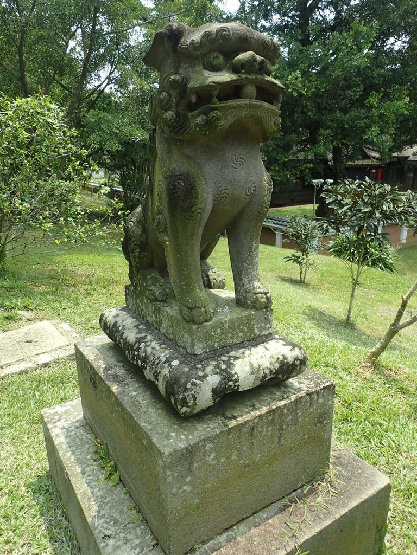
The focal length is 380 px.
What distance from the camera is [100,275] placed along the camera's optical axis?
598 cm

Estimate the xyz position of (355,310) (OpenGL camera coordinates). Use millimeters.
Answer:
(2569, -582, -6617)

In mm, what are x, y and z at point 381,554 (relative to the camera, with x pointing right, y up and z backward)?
(812, -1298, -1778)

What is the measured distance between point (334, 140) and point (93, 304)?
11803mm

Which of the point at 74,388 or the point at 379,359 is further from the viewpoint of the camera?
the point at 379,359

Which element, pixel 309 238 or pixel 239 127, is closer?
pixel 239 127

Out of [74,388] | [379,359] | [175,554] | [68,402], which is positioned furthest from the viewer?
[379,359]

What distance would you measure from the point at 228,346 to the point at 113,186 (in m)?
12.8

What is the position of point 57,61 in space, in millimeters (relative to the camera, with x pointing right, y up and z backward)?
(-4076, 5854, -10273)

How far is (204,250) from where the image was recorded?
2.11 meters

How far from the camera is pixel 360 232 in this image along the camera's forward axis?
5.80 metres

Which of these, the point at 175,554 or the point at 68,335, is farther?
the point at 68,335

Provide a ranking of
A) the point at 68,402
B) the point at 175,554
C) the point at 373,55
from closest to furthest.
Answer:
the point at 175,554 < the point at 68,402 < the point at 373,55

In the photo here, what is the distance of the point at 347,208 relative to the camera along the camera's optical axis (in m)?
5.53

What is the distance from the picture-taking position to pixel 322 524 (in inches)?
61.9

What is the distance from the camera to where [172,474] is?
1368mm

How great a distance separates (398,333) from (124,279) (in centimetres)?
431

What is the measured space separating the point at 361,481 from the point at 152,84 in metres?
11.0

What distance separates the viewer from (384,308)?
7.09 meters

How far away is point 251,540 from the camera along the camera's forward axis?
4.95ft

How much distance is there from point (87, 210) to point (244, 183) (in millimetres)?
4133

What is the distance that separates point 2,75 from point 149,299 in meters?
11.0

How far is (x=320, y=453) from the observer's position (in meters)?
1.81
